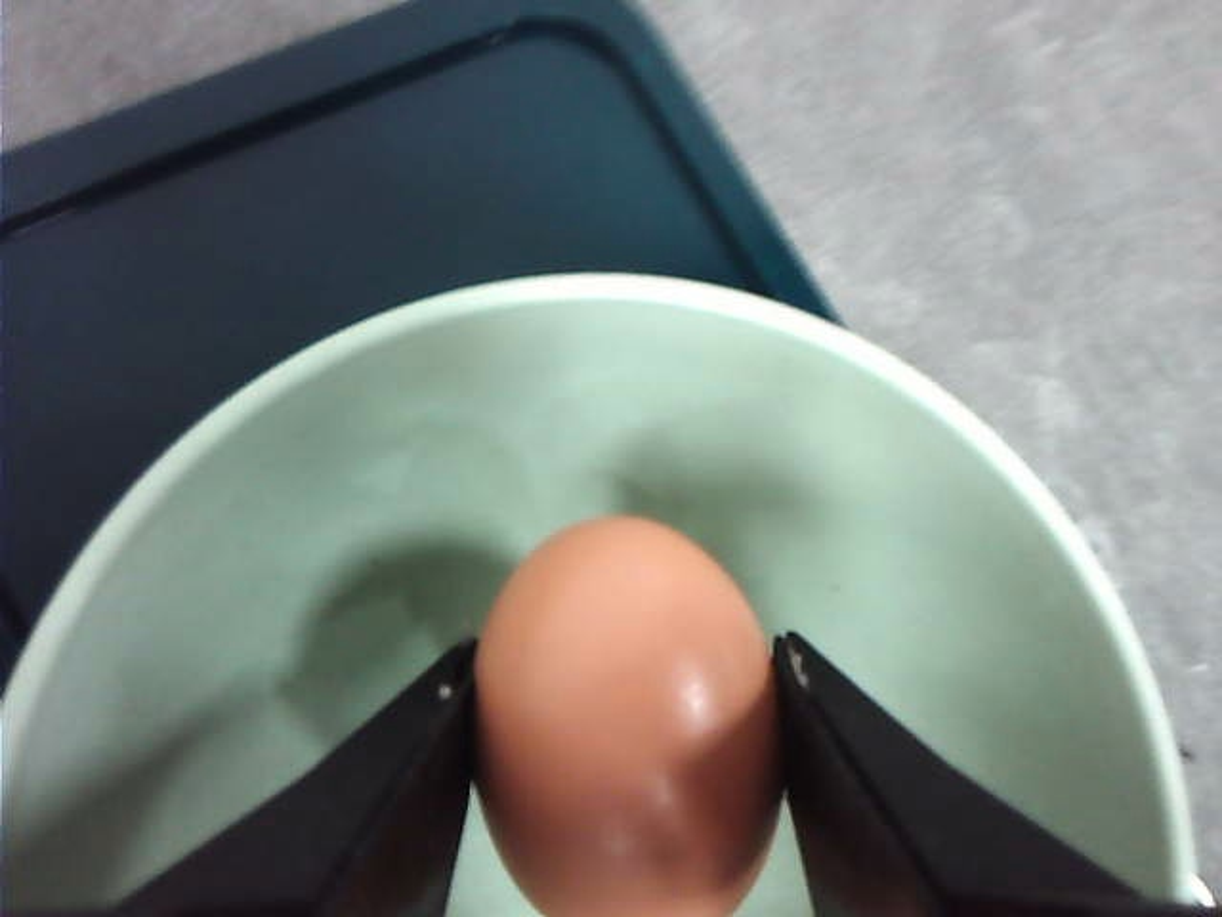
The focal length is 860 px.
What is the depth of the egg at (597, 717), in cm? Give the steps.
Actual span ≈ 3.7 cm
Opposite edges: (476, 717), (776, 717)
Apparent span = 776 - 476 = 300 px
Depth = focal length * actual span / apparent span = 860 * 3.7 / 300 = 10.6 cm
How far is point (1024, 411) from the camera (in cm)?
18.5
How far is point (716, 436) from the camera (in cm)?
13.1
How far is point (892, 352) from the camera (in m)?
0.182
